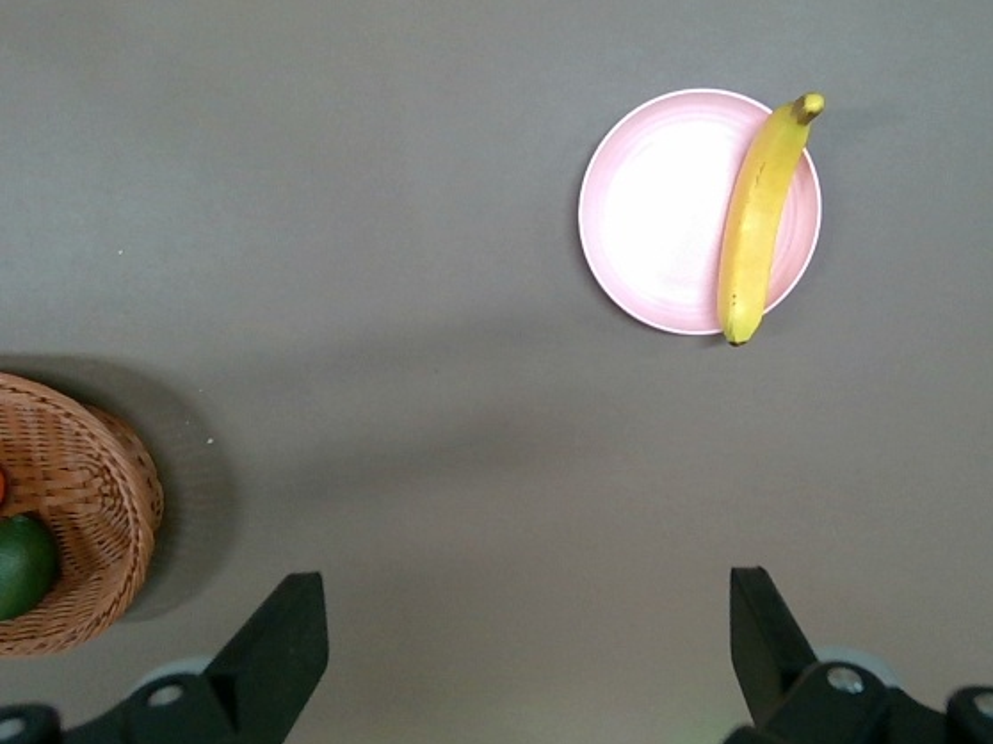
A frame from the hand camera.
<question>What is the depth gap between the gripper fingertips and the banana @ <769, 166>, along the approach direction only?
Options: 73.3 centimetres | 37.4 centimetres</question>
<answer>37.4 centimetres</answer>
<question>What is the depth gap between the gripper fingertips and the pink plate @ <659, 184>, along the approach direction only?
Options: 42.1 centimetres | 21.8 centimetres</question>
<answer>42.1 centimetres</answer>
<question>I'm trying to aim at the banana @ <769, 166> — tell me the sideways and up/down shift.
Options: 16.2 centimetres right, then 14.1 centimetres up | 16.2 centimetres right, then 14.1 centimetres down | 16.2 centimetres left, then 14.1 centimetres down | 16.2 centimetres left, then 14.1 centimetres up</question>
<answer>16.2 centimetres right, then 14.1 centimetres up</answer>
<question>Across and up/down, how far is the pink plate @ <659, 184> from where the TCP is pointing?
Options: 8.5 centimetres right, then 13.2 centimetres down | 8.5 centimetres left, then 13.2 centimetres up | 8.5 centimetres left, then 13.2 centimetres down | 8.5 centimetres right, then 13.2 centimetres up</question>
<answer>8.5 centimetres right, then 13.2 centimetres up</answer>
